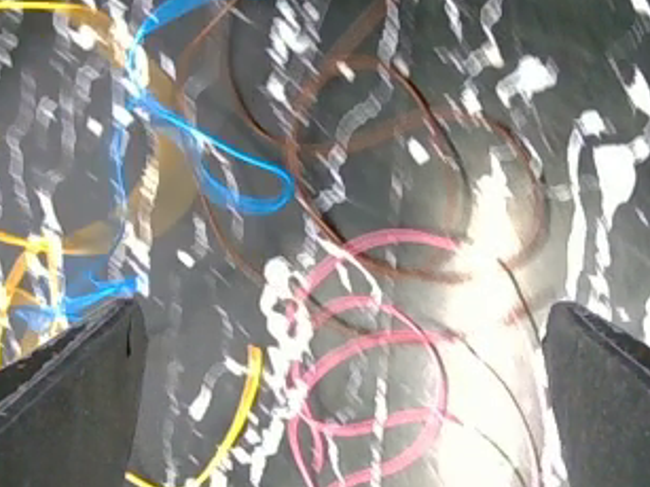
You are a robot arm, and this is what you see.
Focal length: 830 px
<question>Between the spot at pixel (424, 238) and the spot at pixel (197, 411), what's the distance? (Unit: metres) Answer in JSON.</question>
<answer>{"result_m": 0.154}</answer>
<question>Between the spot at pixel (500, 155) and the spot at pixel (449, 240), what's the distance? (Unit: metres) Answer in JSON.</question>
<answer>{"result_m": 0.040}</answer>
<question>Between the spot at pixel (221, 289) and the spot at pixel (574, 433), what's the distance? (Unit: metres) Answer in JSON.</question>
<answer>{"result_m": 0.286}</answer>
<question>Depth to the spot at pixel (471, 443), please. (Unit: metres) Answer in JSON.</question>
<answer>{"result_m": 0.338}</answer>
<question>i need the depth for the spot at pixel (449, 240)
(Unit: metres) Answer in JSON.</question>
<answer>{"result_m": 0.335}</answer>
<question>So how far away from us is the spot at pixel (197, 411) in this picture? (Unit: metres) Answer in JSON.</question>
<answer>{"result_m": 0.416}</answer>
